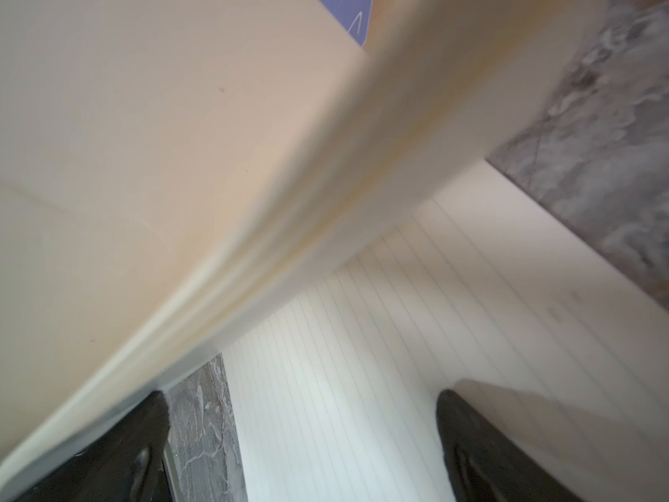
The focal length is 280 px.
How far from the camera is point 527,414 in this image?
0.290 feet

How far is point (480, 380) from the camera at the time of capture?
0.321 ft

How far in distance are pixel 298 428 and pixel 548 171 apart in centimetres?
15.7

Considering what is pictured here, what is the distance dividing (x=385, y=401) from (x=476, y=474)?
0.041 m

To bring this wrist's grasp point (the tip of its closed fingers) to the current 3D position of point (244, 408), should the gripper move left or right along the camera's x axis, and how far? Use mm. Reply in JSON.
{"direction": "left", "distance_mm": 57}

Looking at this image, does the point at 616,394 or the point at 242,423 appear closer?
the point at 616,394

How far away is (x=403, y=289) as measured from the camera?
12.3 centimetres

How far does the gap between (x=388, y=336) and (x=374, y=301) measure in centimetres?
1.6

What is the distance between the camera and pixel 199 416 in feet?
0.846

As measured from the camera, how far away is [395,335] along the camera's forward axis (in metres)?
0.122

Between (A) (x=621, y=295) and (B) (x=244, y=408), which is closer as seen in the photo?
(A) (x=621, y=295)

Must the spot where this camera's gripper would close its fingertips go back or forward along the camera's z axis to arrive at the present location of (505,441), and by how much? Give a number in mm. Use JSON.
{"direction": "back", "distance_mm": 20}

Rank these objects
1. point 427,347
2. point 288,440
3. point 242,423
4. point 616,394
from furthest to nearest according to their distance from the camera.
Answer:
1. point 242,423
2. point 288,440
3. point 427,347
4. point 616,394

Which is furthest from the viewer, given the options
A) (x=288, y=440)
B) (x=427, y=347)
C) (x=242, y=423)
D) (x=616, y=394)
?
(x=242, y=423)

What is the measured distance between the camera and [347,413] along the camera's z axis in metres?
0.134

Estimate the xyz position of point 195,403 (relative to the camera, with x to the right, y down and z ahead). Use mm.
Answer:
(-140, 142, 269)

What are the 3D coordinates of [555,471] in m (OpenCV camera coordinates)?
(0.059, 0.055, 0.082)

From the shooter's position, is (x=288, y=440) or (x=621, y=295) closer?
(x=621, y=295)

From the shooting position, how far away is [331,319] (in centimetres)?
15.1

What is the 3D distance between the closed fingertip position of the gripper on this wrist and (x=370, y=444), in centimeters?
4.6

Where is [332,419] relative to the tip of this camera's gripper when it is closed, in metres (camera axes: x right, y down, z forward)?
(0.008, 0.028, 0.045)

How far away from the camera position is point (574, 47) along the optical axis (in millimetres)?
95

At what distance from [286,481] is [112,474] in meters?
0.120

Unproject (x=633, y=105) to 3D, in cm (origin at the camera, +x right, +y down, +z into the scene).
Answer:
(7.9, -3.6, 8.4)

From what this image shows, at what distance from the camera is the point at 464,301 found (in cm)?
10.5

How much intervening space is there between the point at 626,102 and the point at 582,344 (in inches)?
2.46

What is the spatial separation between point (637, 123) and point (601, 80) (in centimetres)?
1.6
